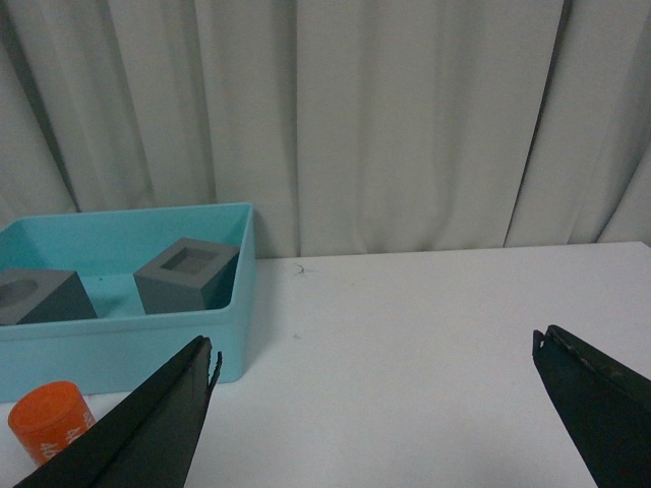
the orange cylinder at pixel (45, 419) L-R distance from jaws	left: 21.1 centimeters
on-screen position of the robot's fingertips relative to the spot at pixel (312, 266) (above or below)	below
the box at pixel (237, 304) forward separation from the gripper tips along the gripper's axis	23.3 centimeters
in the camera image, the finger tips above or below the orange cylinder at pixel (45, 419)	above
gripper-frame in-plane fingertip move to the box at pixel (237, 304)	left: 9.4 centimeters and down: 17.1 centimeters
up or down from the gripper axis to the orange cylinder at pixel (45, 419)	down
